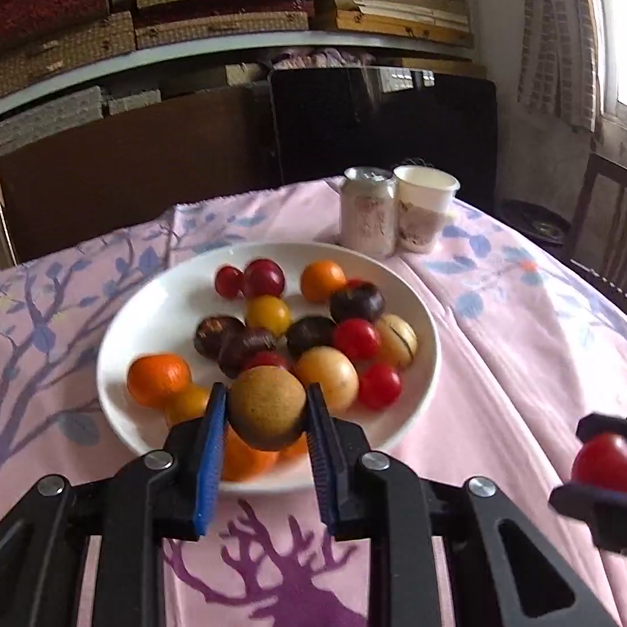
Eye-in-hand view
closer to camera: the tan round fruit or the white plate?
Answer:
tan round fruit
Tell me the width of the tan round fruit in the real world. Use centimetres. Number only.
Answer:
2.5
